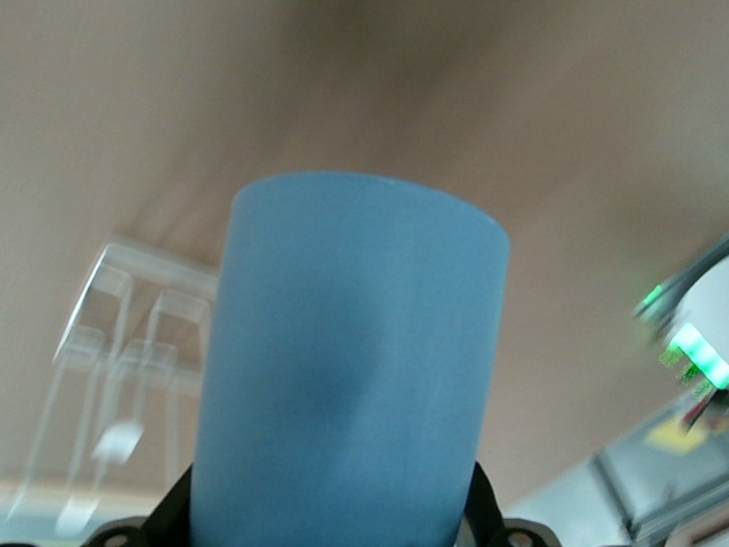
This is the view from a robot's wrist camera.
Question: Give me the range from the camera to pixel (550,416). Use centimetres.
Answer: 71

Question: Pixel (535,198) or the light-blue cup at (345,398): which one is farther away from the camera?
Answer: pixel (535,198)

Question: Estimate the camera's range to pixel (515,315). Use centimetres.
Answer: 55

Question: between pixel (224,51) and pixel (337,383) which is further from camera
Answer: pixel (224,51)

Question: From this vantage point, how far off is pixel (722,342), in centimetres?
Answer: 54

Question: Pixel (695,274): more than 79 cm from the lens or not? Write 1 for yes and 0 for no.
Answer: 0

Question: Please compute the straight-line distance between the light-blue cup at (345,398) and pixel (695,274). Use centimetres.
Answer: 59

